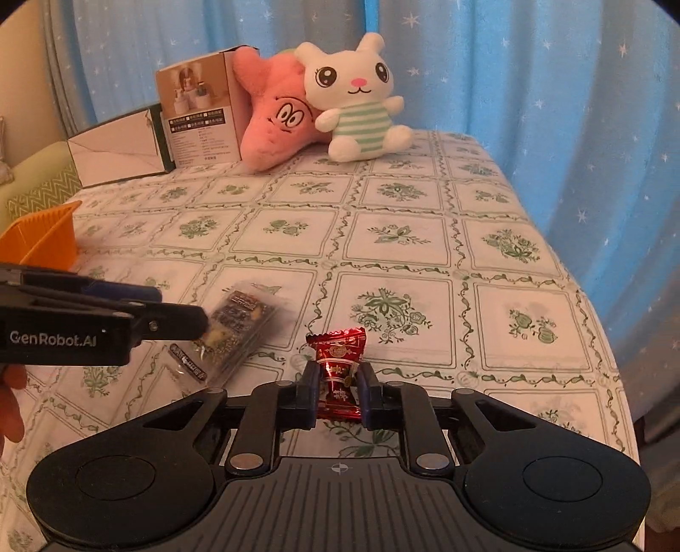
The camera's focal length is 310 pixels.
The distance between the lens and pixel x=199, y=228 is 11.9in.
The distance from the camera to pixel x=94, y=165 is 17.9in.
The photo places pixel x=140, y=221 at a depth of 13.3in.
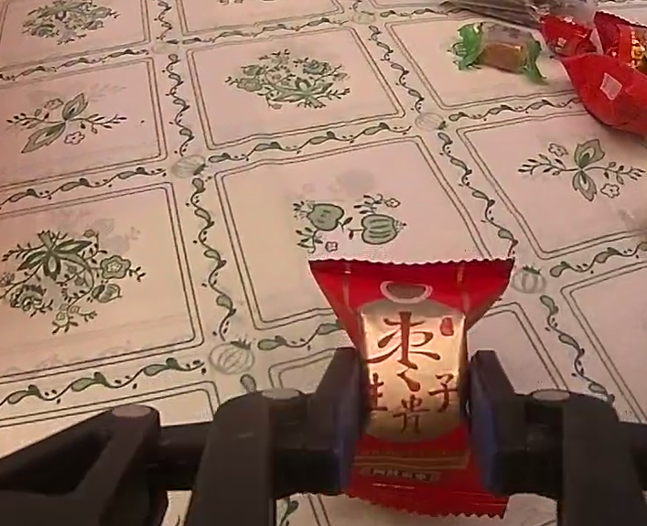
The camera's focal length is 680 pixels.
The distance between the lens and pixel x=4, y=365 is 7.9in.
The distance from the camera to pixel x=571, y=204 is 9.8in.
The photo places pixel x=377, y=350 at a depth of 5.9in.
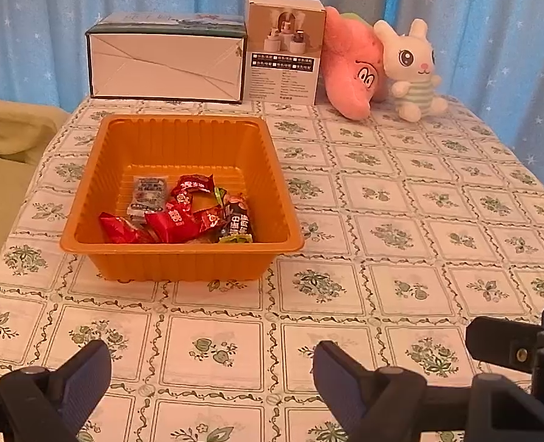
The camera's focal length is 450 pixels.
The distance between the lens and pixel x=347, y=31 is 30.2in.
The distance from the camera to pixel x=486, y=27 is 37.0in.
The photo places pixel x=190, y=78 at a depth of 29.6in.
